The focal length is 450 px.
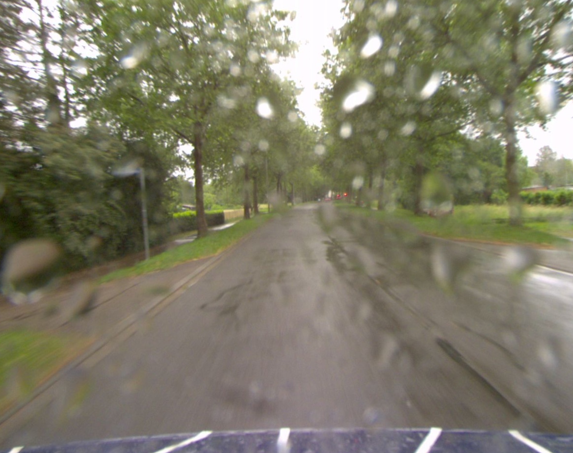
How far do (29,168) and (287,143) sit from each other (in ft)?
78.9

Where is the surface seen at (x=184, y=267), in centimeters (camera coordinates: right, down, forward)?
(-286, 112, 1262)

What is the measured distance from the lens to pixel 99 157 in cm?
1477

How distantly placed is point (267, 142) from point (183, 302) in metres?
29.0

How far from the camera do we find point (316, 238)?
18.5 metres

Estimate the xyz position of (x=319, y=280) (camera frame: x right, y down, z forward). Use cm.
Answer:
(67, 109, 917)

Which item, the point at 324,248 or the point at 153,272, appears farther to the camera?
the point at 324,248

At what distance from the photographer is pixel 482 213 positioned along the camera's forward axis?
3944 cm

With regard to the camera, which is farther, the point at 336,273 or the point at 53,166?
the point at 53,166

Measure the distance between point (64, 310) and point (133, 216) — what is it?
63.2 feet

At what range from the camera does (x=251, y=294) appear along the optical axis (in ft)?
27.3

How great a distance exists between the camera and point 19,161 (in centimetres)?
1490

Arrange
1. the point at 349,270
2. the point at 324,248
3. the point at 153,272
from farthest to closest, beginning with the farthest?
1. the point at 324,248
2. the point at 153,272
3. the point at 349,270

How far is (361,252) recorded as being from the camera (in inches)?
541

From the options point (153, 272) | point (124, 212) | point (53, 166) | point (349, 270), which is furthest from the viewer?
point (124, 212)

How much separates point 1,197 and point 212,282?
9.96m

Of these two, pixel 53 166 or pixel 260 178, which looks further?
pixel 260 178

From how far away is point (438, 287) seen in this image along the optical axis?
818cm

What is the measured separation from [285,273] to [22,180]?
9683 millimetres

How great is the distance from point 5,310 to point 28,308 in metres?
1.37

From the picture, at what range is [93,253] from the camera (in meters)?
23.7

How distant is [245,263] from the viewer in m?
12.6

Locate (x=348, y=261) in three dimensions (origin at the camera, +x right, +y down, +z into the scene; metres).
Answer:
(1.62, 0.89, 11.75)
